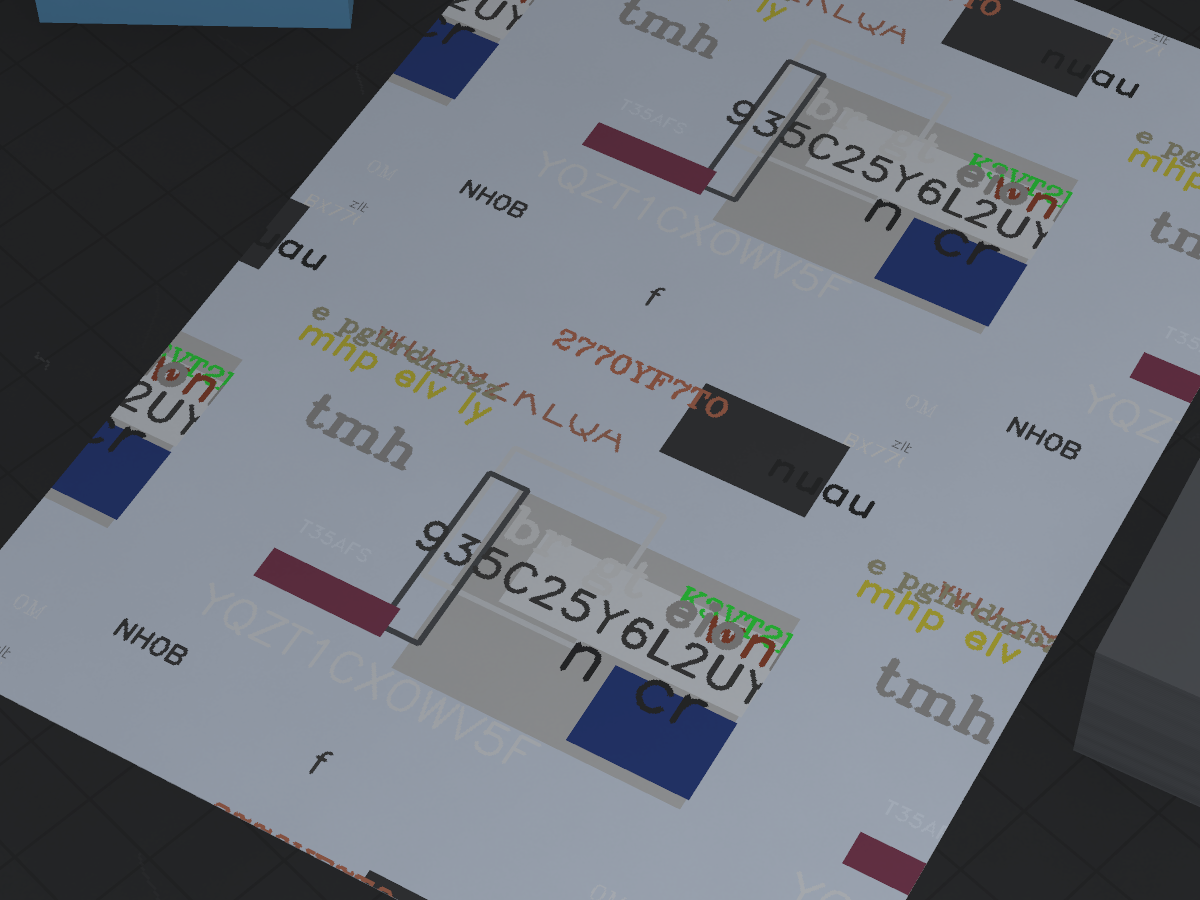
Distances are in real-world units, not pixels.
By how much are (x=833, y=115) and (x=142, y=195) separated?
6.58 inches

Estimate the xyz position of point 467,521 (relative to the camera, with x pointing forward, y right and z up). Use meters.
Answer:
(0.690, -0.029, -0.016)

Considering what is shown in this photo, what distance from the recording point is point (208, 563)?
684mm

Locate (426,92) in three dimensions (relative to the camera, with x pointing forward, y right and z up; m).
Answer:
(0.765, -0.042, 0.087)

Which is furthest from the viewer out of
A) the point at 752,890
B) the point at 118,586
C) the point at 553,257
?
the point at 553,257

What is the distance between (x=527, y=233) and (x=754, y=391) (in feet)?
0.230

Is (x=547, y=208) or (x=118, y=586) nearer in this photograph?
(x=118, y=586)

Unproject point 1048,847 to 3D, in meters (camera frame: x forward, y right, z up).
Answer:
(0.642, 0.092, -0.081)

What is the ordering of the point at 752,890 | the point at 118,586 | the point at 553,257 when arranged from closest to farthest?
the point at 752,890, the point at 118,586, the point at 553,257

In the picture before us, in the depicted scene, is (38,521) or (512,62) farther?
(512,62)

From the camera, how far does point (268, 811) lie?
0.647 m

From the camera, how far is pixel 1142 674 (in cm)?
62.2

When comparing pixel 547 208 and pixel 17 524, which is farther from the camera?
pixel 547 208

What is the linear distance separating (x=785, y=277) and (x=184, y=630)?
6.46 inches

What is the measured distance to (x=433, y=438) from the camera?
70.4 cm

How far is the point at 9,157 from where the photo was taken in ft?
2.473

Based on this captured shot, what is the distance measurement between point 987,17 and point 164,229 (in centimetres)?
21.0

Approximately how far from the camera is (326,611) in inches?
26.62

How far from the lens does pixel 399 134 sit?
757 millimetres

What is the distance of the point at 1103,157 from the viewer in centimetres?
75.2

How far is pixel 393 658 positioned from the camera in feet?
2.195

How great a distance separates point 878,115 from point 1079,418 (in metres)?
0.100

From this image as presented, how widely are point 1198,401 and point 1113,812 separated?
0.110m
